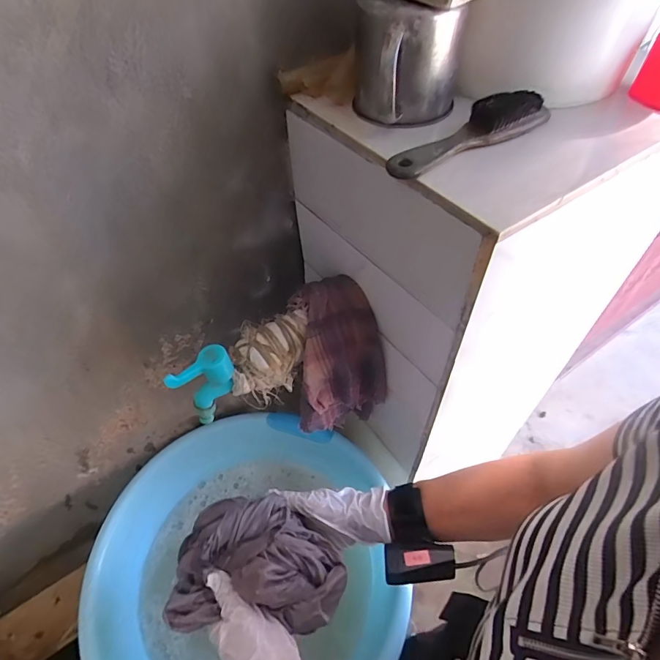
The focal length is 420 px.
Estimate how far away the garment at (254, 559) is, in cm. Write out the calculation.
Edge pixels: (176, 570), (347, 570)
Physical size parallel to the image plane: about 16.0 cm
Apparent size = 347 - 176 = 171 px
Depth = focal length * physical size / apparent size = 420 * 16.0 / 171 = 39.3 cm
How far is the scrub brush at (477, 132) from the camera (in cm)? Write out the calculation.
Edge pixels: (385, 165), (544, 101)
Physical size parallel to the image plane: about 13.7 cm
Apparent size = sqrt((544 - 385)^2 + (165 - 101)^2) = 171 px
Depth = focal length * physical size / apparent size = 420 * 13.7 / 171 = 33.6 cm
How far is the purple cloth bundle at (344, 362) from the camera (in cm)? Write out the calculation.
Edge pixels: (327, 277), (341, 425)
Physical size parallel to the image plane: about 18.8 cm
Apparent size = sqrt((341 - 327)^2 + (425 - 277)^2) = 149 px
Depth = focal length * physical size / apparent size = 420 * 18.8 / 149 = 53.0 cm
